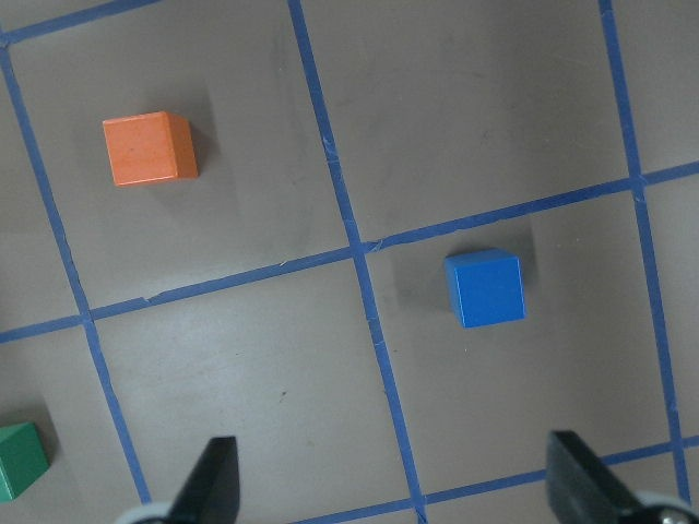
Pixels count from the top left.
Which of the green block at pixel <23, 459> and the blue block at pixel <484, 278> sits nearer to my fingertips?
Answer:
the blue block
